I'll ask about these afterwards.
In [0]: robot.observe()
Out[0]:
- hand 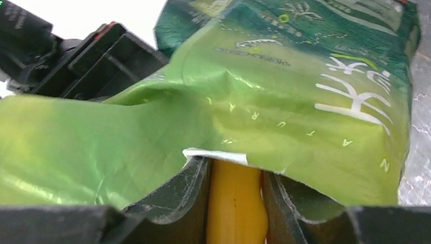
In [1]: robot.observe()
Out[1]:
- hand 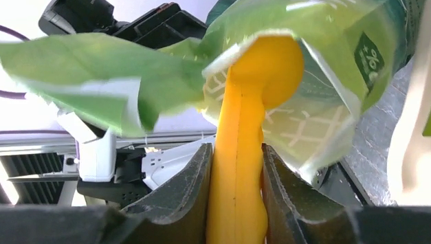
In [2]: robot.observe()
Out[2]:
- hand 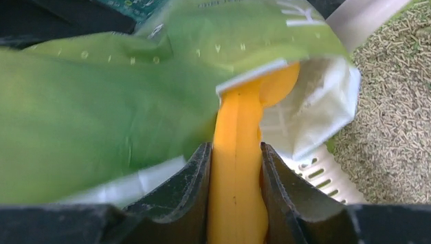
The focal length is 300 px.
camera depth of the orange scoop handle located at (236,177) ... 11cm
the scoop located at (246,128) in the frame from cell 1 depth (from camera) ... 13cm
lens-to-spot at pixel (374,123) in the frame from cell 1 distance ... 40cm
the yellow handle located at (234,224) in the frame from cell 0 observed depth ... 10cm
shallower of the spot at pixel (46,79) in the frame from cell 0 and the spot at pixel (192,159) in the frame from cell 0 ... The spot at pixel (192,159) in the frame from cell 0
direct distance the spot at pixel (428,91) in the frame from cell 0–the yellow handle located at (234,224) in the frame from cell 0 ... 26cm
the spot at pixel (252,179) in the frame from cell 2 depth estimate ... 11cm
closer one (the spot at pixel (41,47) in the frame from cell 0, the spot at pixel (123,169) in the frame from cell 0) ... The spot at pixel (123,169) in the frame from cell 0
